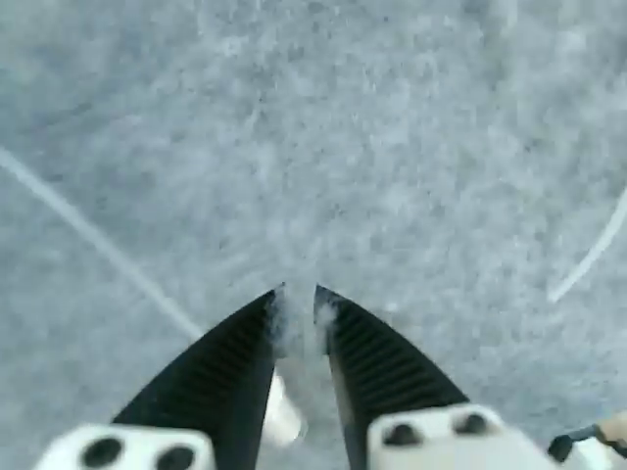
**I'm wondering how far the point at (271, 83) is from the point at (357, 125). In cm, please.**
2.7 centimetres.

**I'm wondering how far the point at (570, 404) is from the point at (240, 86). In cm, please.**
18.8 centimetres.

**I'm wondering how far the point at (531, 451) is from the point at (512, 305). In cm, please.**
10.0 centimetres.

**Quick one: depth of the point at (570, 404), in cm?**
19.2 centimetres.

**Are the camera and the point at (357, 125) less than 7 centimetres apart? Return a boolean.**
False

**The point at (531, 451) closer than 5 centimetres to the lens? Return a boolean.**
False

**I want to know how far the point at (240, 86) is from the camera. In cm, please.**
12.0 centimetres.

